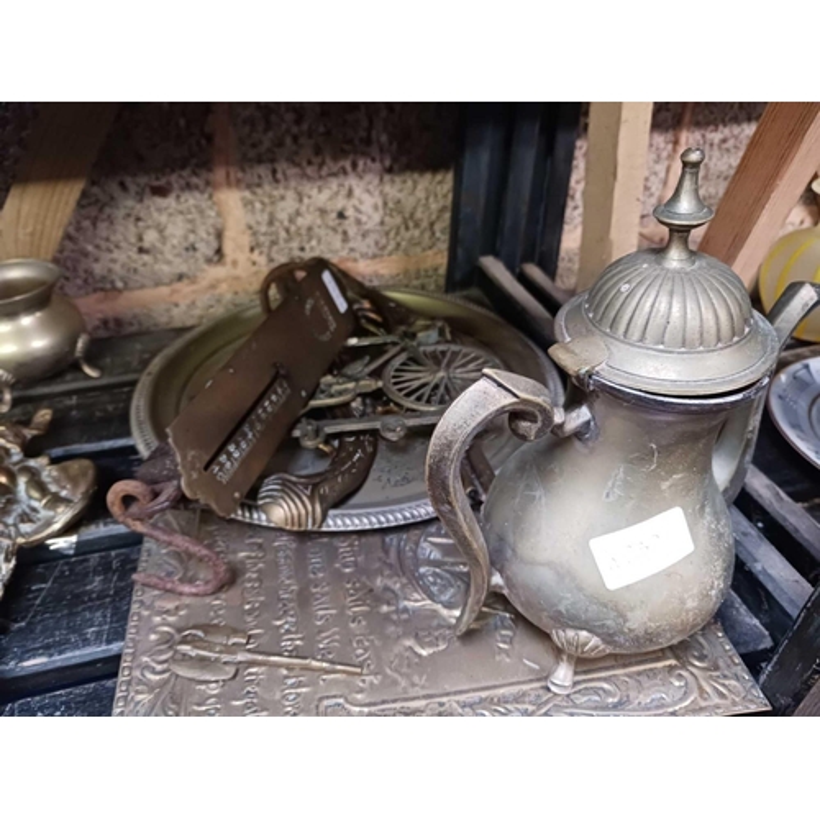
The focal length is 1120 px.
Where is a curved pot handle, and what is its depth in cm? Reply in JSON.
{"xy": [453, 453], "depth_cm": 46.5}
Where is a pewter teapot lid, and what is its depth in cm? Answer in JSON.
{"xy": [668, 312], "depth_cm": 45.5}
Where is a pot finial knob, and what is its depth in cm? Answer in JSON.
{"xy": [684, 205], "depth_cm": 44.7}
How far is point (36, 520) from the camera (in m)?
0.63
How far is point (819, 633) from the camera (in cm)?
52.1
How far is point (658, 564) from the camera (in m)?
0.51
